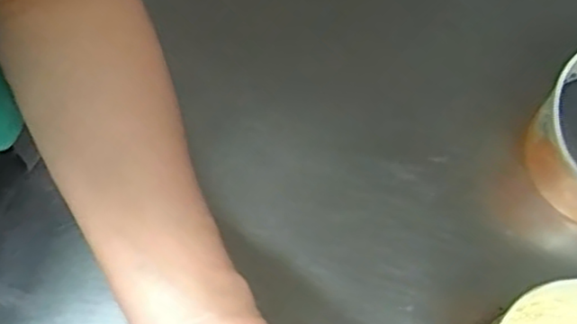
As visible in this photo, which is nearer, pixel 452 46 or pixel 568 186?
pixel 568 186

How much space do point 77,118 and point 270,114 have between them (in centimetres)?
22.6

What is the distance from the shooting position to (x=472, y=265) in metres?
0.494

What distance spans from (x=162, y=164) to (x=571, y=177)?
0.296 m

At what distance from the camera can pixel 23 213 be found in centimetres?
47.6

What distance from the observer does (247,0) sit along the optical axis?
555 millimetres

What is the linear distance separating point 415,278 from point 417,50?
0.631 feet

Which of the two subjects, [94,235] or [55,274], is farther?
[55,274]

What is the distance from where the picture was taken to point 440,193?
1.677 feet

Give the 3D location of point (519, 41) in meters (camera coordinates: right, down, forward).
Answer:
(0.188, -0.097, 0.566)

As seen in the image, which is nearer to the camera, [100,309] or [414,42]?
[100,309]

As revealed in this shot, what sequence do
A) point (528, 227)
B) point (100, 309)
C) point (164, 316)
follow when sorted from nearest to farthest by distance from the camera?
point (164, 316), point (100, 309), point (528, 227)

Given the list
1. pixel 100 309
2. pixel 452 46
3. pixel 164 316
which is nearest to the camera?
pixel 164 316

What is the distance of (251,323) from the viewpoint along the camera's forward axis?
30.2cm

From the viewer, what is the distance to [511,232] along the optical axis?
50.6 cm

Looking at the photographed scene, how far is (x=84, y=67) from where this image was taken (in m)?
0.316

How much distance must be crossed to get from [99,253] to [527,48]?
401mm

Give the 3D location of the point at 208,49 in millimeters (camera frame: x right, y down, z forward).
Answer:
(-63, -87, 529)

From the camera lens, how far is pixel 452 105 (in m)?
0.540

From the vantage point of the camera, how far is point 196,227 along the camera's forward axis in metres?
0.314

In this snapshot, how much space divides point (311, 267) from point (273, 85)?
5.93 inches

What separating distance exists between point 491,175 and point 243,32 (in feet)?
0.729

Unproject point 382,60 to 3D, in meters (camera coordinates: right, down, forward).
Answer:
(0.076, -0.081, 0.558)
